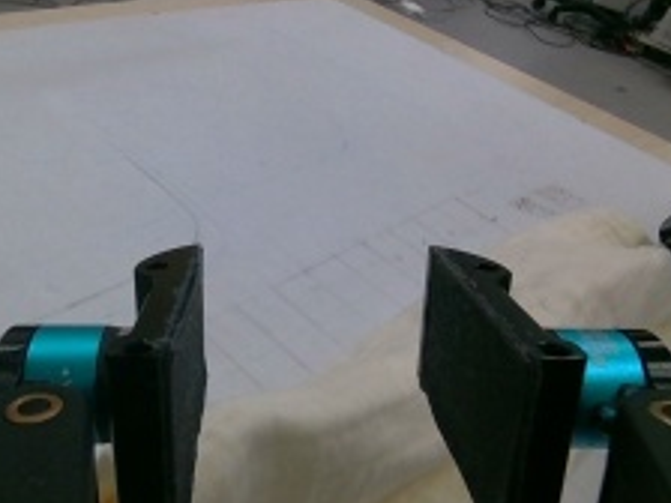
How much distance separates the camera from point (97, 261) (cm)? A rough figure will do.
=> Roughly 24 cm
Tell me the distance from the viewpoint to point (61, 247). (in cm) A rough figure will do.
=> Roughly 24 cm
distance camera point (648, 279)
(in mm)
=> Roughly 289 mm
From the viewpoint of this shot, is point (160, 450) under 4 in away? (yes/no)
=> Yes
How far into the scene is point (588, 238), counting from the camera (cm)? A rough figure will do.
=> Roughly 31 cm
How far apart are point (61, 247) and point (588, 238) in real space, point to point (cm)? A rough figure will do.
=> Roughly 23 cm
